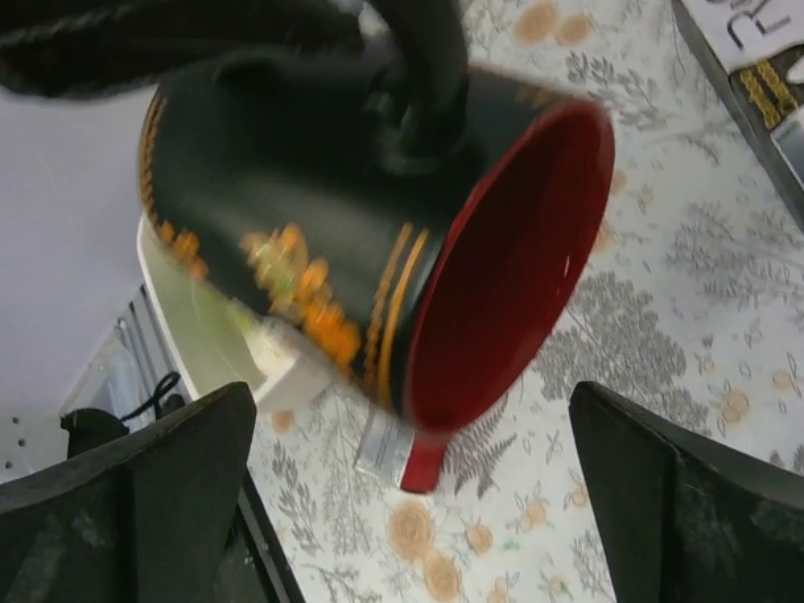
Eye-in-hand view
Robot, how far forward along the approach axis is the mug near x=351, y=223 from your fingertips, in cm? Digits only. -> 1.9
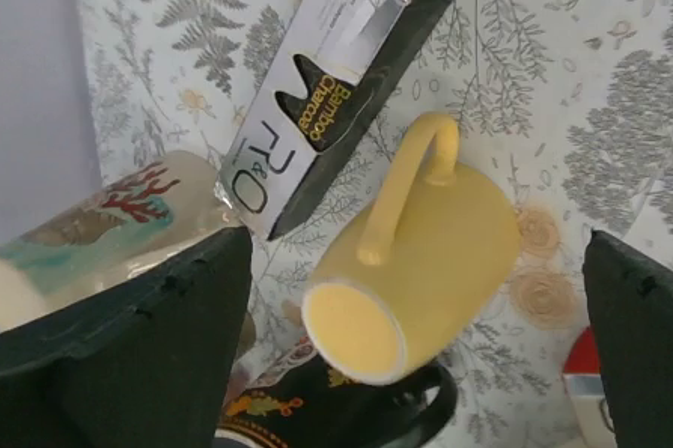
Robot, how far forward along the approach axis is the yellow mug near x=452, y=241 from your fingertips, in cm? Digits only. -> 8.3
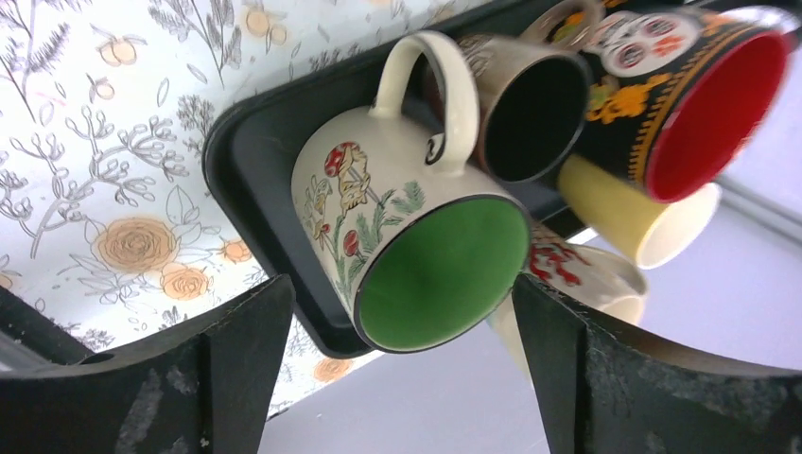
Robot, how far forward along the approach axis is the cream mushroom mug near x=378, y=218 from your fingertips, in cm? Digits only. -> 3.6
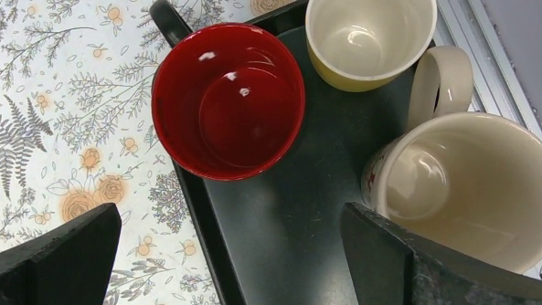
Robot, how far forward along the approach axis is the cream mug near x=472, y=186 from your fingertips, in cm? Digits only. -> 9.2
